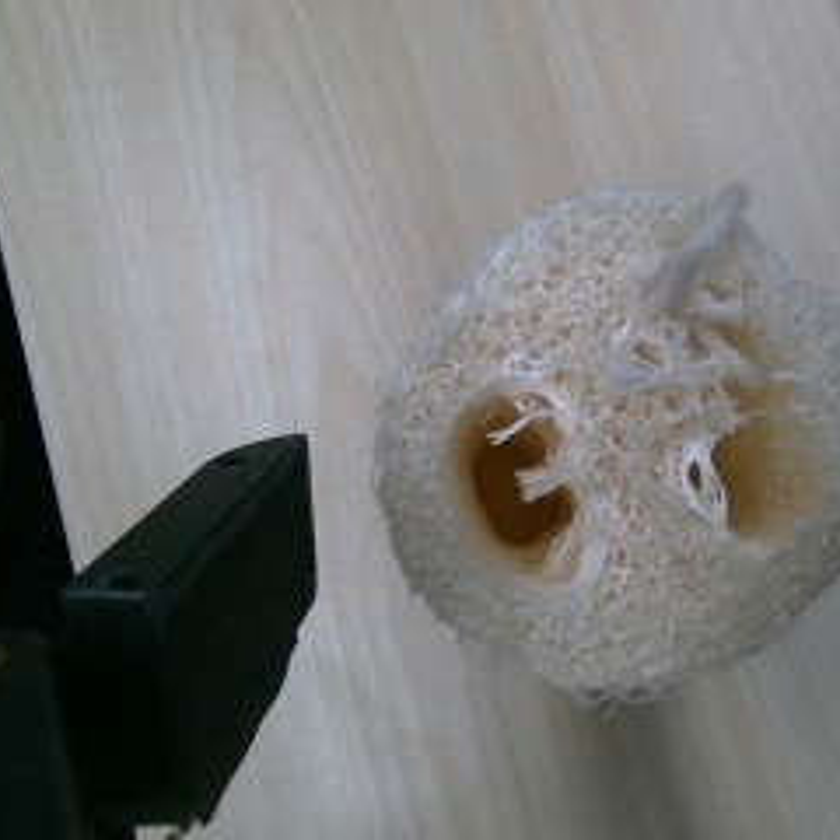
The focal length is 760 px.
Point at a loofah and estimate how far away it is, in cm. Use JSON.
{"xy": [628, 446], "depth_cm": 9.1}
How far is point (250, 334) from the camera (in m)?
0.18
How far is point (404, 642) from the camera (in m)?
0.17
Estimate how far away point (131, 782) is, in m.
0.07
